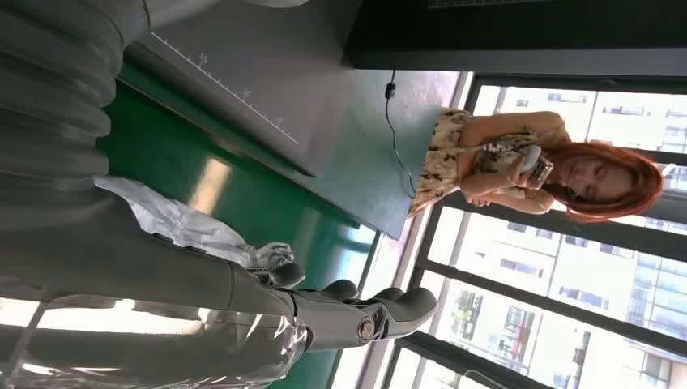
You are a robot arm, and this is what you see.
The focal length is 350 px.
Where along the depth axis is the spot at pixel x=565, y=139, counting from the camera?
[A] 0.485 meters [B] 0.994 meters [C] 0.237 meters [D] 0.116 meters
[B]
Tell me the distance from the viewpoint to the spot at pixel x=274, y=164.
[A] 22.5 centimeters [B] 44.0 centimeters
[B]
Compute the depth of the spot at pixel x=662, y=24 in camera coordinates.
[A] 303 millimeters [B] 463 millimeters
[A]
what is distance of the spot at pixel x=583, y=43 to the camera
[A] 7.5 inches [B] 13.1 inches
[B]
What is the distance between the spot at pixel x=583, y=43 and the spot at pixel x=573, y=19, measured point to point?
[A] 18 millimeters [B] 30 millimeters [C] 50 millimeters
[B]
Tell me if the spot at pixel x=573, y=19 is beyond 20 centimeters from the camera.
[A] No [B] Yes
[B]
